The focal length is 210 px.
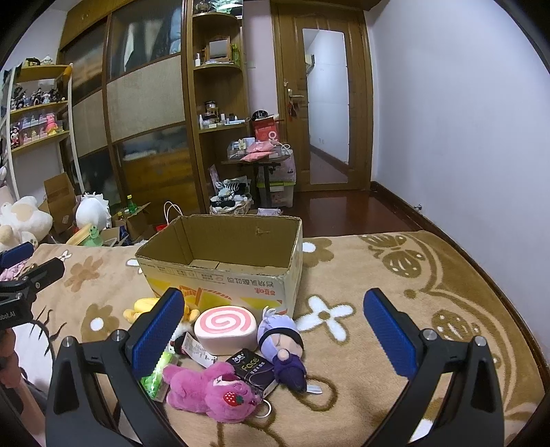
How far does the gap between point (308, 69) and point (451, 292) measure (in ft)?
6.60

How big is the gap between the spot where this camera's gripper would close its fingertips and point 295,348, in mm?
130

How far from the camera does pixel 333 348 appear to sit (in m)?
0.24

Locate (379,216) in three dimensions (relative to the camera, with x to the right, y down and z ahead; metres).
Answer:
(0.865, -0.096, 1.596)

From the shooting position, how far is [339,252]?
0.43m

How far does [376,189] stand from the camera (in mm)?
1977

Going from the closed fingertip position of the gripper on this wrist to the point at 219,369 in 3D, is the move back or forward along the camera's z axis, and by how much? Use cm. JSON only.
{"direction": "forward", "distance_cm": 6.3}

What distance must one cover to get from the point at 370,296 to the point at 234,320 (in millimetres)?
197

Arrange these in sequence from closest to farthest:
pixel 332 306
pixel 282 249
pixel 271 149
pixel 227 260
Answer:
pixel 332 306 < pixel 282 249 < pixel 227 260 < pixel 271 149

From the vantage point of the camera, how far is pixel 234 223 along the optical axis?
0.38 metres

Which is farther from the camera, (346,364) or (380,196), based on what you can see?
(380,196)

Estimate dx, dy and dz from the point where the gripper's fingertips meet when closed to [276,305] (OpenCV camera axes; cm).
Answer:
(0.1, 6.0, 12.5)

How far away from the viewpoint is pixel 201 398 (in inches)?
6.33

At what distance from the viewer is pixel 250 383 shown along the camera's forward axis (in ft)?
0.61

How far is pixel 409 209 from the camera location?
4.769ft

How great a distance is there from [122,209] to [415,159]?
2.14 meters

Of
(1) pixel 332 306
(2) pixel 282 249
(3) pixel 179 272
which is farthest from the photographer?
(2) pixel 282 249

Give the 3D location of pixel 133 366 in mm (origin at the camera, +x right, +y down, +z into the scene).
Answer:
(-50, 49, 51)

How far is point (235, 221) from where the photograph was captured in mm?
375

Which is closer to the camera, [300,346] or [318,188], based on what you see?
[300,346]

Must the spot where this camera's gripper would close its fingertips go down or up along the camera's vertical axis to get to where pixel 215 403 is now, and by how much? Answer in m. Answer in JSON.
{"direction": "down", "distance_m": 0.135}

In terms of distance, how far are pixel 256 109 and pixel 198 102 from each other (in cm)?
63.1

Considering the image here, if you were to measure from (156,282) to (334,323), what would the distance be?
0.28 m

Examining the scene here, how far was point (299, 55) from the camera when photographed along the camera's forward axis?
4.656 feet

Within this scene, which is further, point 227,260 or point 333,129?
point 333,129

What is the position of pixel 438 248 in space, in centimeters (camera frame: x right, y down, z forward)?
(41.2, 5.1, 41.3)

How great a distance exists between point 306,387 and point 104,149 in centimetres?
184.4
